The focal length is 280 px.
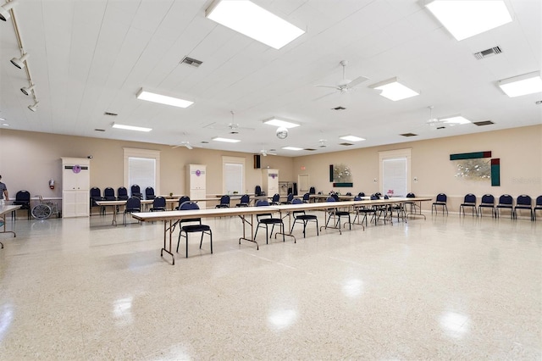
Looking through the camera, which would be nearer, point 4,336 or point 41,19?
point 4,336

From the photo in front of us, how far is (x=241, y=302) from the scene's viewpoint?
262cm

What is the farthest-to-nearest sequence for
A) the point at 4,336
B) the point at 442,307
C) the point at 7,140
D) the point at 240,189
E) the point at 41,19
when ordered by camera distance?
the point at 240,189, the point at 7,140, the point at 41,19, the point at 442,307, the point at 4,336

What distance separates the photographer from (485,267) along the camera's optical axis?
3664 mm

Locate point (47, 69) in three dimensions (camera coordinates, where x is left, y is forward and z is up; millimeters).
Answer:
(3555, 4414, 1760)

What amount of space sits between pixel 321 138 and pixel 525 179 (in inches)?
258

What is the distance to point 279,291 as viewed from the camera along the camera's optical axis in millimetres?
2887

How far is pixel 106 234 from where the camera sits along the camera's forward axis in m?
6.20

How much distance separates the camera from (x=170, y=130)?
359 inches

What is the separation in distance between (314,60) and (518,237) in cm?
551

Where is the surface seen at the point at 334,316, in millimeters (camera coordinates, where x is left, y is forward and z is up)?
(-539, 2334, -1145)

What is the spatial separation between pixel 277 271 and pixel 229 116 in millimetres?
4791

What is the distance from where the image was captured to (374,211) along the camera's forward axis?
297 inches

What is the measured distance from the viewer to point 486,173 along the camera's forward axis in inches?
372

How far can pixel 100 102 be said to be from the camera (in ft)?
20.1

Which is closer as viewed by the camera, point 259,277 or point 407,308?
point 407,308

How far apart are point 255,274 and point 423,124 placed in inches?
291

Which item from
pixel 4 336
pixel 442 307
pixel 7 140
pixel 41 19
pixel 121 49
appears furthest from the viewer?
pixel 7 140

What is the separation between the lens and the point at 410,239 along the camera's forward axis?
5.60 m

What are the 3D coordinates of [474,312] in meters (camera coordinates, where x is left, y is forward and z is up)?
(-1.76, 2.40, -1.14)

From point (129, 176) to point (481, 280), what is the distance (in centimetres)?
1140

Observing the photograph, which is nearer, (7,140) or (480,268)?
(480,268)

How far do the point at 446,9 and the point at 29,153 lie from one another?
39.1ft
